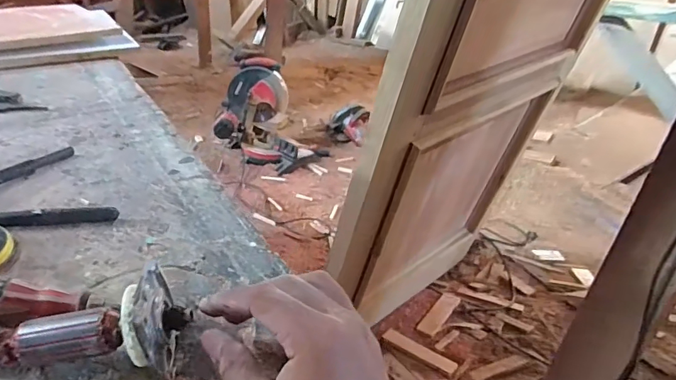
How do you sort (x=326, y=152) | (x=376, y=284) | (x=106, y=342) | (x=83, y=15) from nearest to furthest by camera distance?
1. (x=106, y=342)
2. (x=376, y=284)
3. (x=83, y=15)
4. (x=326, y=152)

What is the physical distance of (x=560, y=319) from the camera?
1.493 m

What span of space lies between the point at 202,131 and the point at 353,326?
2598 mm

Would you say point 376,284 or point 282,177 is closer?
point 376,284

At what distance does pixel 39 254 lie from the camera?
39.3 centimetres

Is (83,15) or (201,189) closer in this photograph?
(201,189)

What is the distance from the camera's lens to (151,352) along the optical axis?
26.7 centimetres

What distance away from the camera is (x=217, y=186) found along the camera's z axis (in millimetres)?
539

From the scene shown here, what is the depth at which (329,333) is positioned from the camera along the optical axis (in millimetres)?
251

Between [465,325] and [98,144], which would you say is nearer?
[98,144]

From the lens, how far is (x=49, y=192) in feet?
1.611

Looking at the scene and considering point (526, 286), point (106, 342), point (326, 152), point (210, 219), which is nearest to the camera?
point (106, 342)

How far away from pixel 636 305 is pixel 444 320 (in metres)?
0.572

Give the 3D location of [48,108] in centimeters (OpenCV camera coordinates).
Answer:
(-47.9, -13.5, 72.4)

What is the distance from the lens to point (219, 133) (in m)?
2.362

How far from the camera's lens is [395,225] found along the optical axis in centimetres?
110.4

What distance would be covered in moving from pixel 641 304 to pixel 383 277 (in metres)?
0.513

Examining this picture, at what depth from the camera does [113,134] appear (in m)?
0.653

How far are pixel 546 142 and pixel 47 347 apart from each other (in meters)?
2.752

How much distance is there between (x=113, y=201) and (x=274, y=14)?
2.356 meters

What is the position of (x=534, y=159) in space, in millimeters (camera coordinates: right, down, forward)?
(943, -140, 2520)

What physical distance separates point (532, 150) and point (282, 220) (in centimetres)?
142.9

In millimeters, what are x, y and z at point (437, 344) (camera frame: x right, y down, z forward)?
(270, 436, 1343)
